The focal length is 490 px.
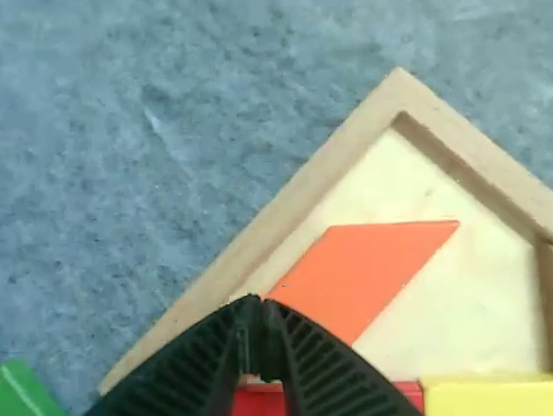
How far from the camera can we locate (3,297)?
14.7 cm

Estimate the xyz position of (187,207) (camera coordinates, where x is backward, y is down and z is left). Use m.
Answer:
(-0.145, 0.000, 0.026)

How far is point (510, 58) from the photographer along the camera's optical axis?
14.2cm

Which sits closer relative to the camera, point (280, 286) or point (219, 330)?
point (219, 330)

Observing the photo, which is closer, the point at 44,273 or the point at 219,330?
the point at 219,330

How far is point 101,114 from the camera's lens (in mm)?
151

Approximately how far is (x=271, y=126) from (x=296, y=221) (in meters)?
0.030

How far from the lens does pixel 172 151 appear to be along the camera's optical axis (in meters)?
0.148

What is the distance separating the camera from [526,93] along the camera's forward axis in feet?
0.461

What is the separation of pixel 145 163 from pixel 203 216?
2.4 cm

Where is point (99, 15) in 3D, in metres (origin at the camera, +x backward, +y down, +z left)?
(-0.155, -0.059, 0.054)

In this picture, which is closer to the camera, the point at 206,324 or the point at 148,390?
the point at 148,390

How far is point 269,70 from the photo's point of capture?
0.148 metres

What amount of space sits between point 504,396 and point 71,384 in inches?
4.62

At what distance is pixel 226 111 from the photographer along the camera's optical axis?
148 millimetres

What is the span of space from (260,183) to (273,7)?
5.4 cm

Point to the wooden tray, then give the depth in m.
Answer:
[304,188], 0.135 m

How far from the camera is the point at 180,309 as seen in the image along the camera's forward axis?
0.439ft

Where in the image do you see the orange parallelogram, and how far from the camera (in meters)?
(364,266), 0.131 meters
